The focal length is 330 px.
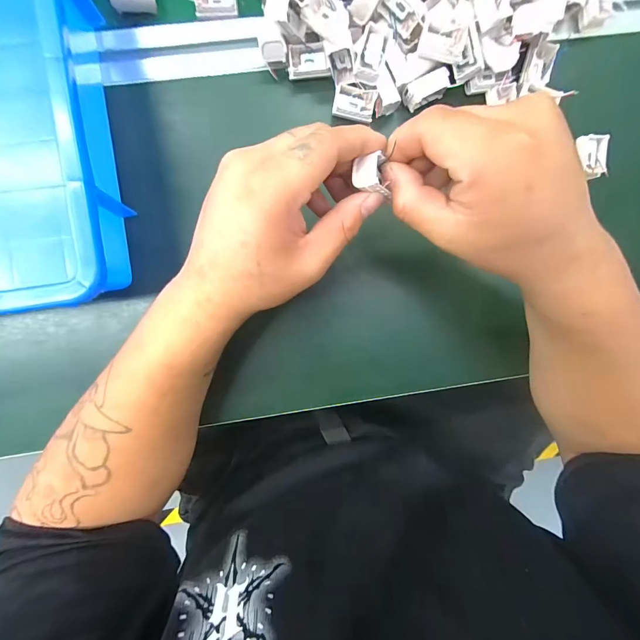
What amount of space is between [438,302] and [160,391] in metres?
0.266

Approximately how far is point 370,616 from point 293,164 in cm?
26.1

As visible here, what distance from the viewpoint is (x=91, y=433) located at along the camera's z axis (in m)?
0.219

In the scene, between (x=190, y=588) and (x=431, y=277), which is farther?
(x=431, y=277)

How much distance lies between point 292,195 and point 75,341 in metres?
0.243

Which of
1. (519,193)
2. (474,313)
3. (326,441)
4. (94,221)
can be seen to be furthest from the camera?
(326,441)

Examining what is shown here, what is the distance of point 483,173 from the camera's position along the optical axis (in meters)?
0.154

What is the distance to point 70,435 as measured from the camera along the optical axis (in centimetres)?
22.3

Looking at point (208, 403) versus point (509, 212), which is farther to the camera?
point (208, 403)

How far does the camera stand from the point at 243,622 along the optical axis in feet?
0.598

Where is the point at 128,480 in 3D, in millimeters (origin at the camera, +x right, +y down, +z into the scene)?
(-132, 110, 228)

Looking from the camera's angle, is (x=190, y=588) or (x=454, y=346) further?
(x=454, y=346)

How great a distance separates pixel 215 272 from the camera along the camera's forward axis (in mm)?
185

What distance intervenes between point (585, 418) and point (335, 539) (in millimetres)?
213

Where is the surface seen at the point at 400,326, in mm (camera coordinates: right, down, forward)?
(86, 7, 355)

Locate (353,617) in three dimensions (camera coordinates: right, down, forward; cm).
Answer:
(2.0, 17.7, 19.7)

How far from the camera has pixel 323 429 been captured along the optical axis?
0.372 metres

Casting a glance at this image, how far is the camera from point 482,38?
0.262 m

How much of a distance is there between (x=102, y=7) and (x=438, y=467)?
508 mm

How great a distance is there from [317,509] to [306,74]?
1.202ft

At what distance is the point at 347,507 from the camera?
29.0cm

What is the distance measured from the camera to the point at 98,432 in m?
0.218

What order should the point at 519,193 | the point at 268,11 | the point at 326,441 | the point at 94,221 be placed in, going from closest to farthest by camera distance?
the point at 519,193 → the point at 94,221 → the point at 268,11 → the point at 326,441
